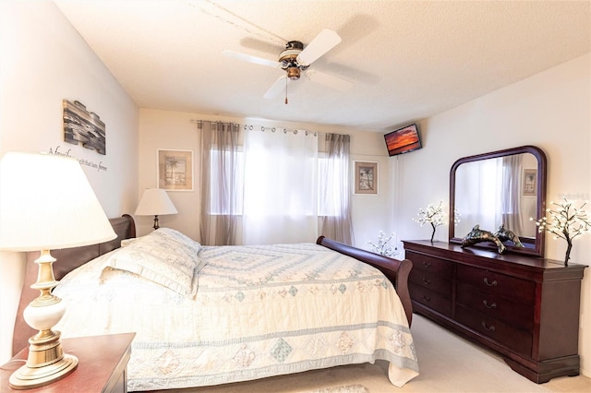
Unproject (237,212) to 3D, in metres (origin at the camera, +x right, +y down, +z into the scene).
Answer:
(-0.84, 0.23, 4.02)

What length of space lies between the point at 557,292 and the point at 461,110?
7.43ft

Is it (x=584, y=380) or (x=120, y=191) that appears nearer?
(x=584, y=380)

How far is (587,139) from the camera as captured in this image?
2262 millimetres

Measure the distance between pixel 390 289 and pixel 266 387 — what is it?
3.74ft

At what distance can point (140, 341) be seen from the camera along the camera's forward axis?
159cm

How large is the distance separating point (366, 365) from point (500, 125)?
9.20ft

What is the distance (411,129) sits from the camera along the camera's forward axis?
4.15m

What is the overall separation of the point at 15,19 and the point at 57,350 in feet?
5.12

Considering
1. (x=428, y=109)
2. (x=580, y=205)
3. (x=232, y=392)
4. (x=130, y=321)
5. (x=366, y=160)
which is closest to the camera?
(x=130, y=321)

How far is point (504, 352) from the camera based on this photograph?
2350 mm

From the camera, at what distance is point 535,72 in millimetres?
2580

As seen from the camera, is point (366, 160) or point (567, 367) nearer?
point (567, 367)

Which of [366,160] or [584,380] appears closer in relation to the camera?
[584,380]

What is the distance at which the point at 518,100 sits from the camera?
9.16 feet

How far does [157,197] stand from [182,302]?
205 cm

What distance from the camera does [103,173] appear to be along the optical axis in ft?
8.20

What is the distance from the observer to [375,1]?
5.45 ft

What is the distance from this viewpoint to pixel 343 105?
140 inches

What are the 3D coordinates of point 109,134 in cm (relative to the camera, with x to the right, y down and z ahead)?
(-178, -60, 264)

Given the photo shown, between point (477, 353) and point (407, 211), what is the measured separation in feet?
7.50

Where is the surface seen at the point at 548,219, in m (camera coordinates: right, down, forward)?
(2.29, 0.20, 2.50)

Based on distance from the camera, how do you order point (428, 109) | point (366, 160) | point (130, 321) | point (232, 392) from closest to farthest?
point (130, 321) < point (232, 392) < point (428, 109) < point (366, 160)
